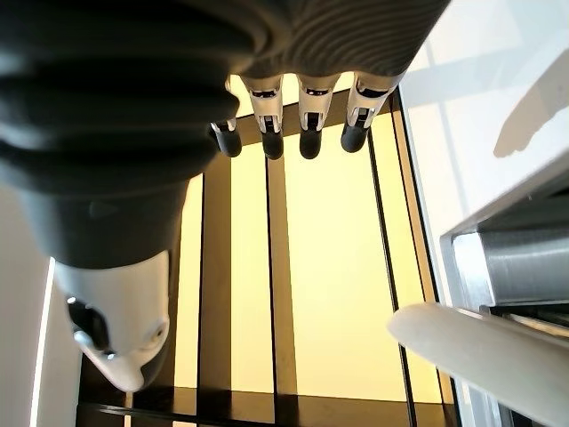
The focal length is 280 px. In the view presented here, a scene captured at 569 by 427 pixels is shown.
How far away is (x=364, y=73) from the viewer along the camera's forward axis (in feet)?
0.30

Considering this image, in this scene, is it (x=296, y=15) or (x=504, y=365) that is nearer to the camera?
(x=296, y=15)

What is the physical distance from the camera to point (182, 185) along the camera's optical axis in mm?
68

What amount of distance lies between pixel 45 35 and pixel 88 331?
0.207ft

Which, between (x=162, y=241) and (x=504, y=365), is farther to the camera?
(x=504, y=365)

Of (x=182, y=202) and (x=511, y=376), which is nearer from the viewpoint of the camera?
(x=182, y=202)

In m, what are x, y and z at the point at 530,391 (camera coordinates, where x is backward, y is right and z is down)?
(-0.095, 0.089, 0.056)

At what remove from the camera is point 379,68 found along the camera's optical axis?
8.6 centimetres

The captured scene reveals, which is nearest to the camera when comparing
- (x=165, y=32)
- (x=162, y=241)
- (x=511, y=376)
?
(x=165, y=32)

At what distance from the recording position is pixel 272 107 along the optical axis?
139 millimetres

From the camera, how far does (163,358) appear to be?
0.283ft

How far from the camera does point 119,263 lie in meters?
0.07

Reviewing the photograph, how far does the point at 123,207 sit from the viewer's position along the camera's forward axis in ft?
0.20

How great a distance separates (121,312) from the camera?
7.2cm

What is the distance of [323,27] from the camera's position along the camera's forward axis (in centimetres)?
6.9

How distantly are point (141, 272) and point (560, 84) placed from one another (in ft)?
0.79

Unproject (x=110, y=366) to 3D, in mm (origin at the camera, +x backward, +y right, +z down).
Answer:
(-76, -44, 38)

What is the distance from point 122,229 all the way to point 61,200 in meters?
0.01

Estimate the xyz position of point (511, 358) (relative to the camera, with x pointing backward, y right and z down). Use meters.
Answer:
(-0.107, 0.092, 0.050)

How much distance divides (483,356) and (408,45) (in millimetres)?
119

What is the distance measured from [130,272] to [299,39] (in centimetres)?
7.2

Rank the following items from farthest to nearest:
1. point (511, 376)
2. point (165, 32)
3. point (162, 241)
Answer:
point (511, 376) > point (162, 241) > point (165, 32)
